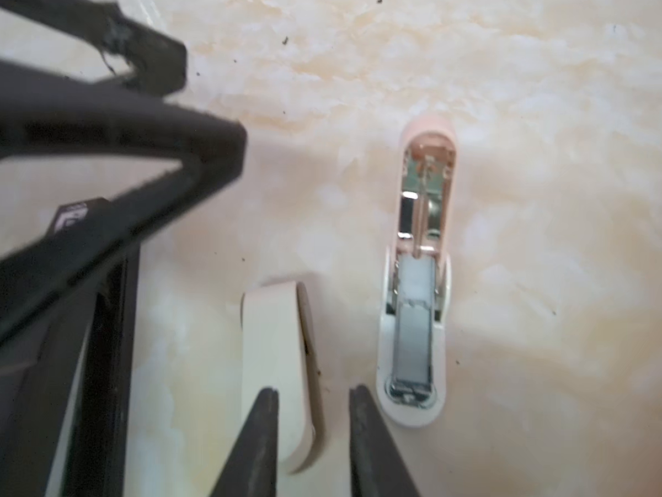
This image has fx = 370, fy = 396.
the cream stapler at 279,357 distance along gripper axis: 3.3 cm
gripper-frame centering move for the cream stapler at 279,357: 1.0 cm left; 2.1 cm down
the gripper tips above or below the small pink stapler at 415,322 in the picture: Below
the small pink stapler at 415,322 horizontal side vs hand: Right
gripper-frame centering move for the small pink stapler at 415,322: 4.4 cm right; 2.4 cm down
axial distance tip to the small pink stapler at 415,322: 5.1 cm
